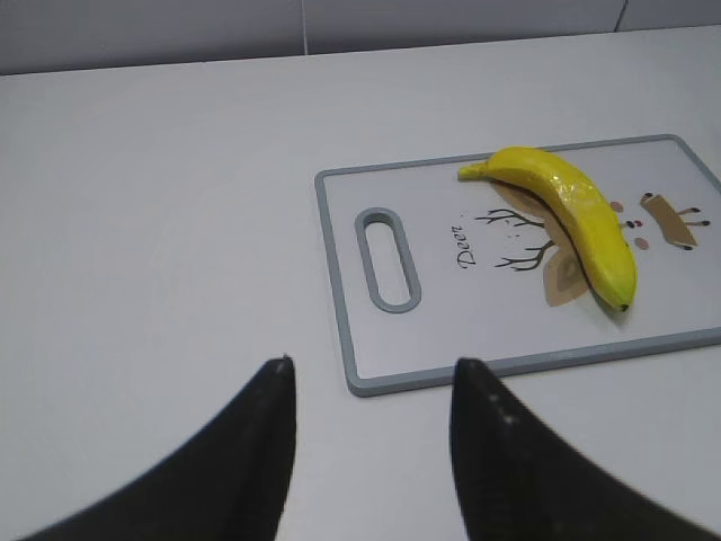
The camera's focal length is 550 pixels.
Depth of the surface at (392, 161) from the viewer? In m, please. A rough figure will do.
0.53 meters.
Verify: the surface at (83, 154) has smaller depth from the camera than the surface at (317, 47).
Yep.
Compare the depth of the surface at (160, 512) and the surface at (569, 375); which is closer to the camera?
The surface at (160, 512).
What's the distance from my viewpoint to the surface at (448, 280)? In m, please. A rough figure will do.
0.43 meters.
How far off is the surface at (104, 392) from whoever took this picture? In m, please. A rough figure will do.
0.37 meters.
